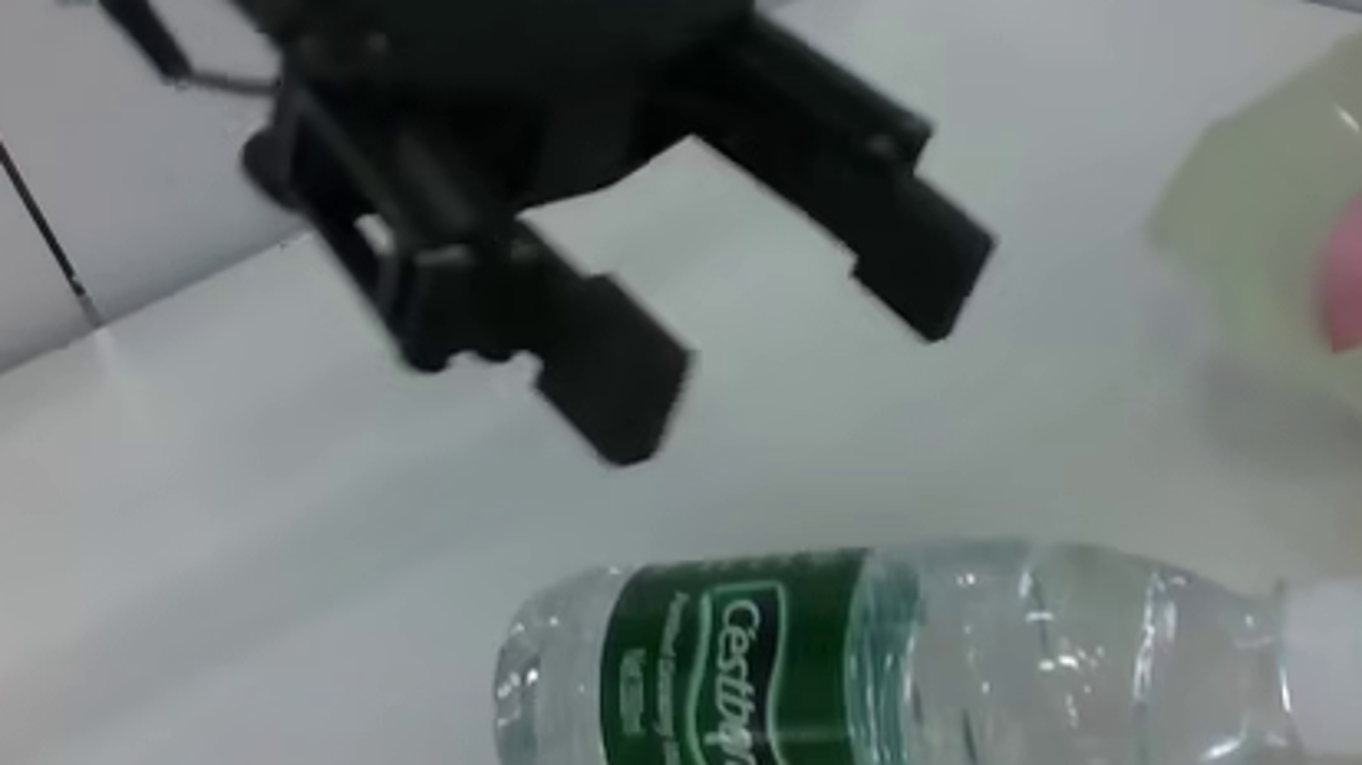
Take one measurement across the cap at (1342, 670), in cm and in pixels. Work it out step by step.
Actual size ≈ 3.2 cm
Opposite edges: (1342, 581), (1342, 760)
Apparent size = 760 − 581 = 179 px
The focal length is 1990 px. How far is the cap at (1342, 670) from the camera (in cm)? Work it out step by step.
Distance = focal length × actual size / apparent size = 1990 × 3.2 / 179 = 35.6 cm
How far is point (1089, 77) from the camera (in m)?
0.744
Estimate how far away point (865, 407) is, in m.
0.583
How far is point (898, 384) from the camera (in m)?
0.588
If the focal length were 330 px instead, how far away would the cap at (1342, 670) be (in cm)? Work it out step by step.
Distance = focal length × actual size / apparent size = 330 × 3.2 / 179 = 5.9 cm
